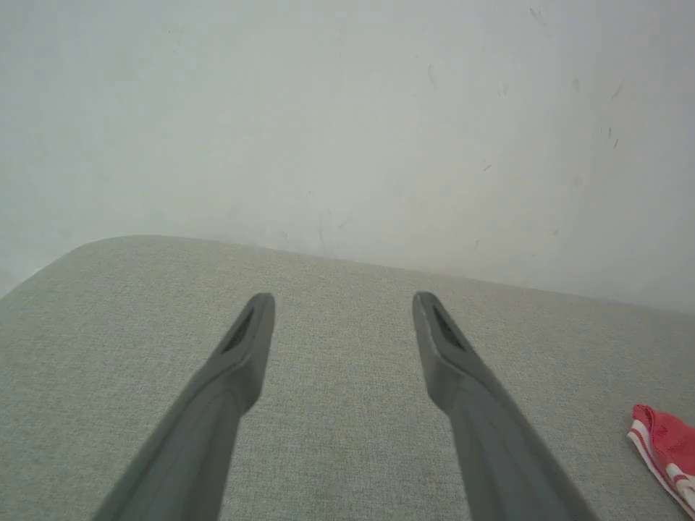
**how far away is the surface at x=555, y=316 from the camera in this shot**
39.5 centimetres

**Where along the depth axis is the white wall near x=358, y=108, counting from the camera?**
50.2 centimetres

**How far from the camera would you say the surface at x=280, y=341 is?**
30.0 centimetres

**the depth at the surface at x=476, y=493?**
6.5 centimetres

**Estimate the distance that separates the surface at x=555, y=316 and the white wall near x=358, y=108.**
36.9 centimetres

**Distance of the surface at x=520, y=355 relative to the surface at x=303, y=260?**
25.9 centimetres

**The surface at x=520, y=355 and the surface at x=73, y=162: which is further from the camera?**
the surface at x=73, y=162

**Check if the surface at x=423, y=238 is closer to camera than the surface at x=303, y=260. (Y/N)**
N

